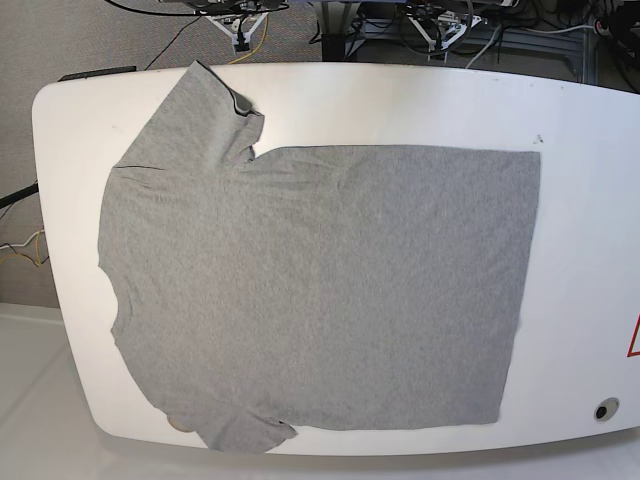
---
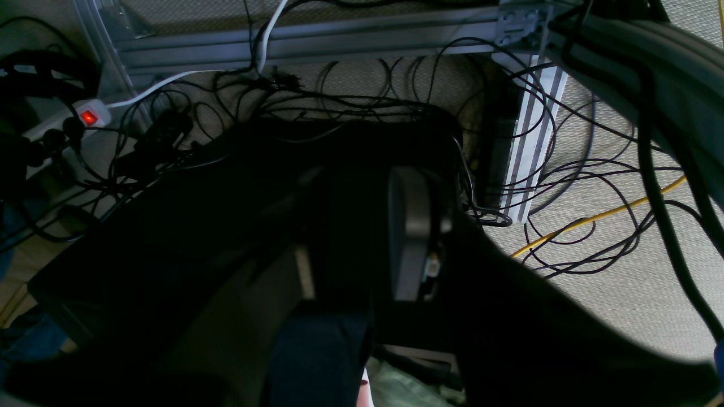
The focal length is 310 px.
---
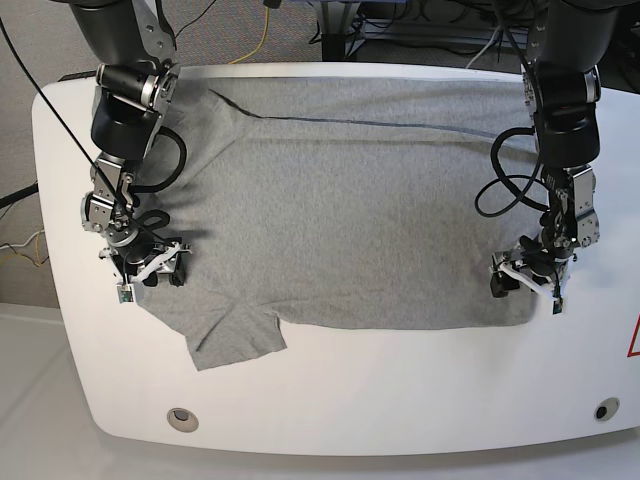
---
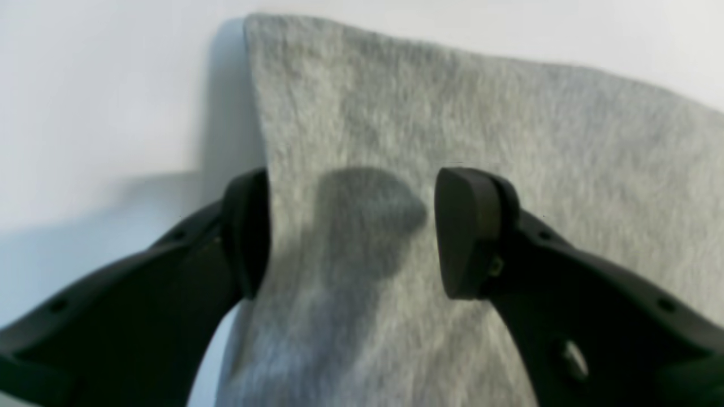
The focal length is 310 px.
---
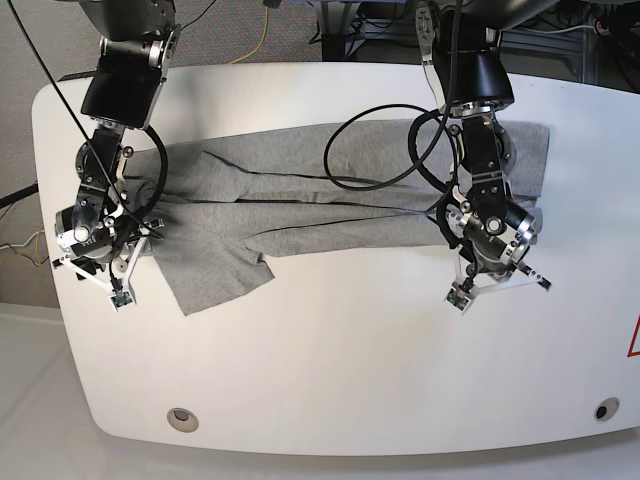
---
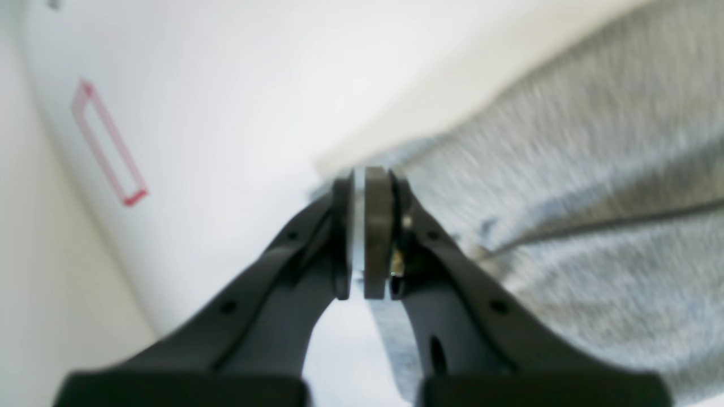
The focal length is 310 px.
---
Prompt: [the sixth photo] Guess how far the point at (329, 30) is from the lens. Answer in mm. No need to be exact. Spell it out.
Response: two hundred twenty-five millimetres

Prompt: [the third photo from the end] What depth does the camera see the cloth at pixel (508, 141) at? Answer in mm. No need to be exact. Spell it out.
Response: one hundred fifteen millimetres

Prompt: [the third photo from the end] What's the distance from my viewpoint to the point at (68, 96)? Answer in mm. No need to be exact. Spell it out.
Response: one hundred eight millimetres

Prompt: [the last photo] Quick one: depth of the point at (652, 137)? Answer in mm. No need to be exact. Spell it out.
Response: one hundred forty-four millimetres

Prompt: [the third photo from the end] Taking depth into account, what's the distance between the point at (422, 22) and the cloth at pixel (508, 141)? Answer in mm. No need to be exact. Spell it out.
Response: sixty-six millimetres

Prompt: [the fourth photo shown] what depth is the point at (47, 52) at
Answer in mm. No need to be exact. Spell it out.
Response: one hundred ten millimetres

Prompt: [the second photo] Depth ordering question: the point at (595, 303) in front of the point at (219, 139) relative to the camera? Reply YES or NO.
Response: NO

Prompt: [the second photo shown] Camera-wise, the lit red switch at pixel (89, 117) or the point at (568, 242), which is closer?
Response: the lit red switch at pixel (89, 117)

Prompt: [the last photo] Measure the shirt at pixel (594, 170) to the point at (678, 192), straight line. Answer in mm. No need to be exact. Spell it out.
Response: thirty-six millimetres

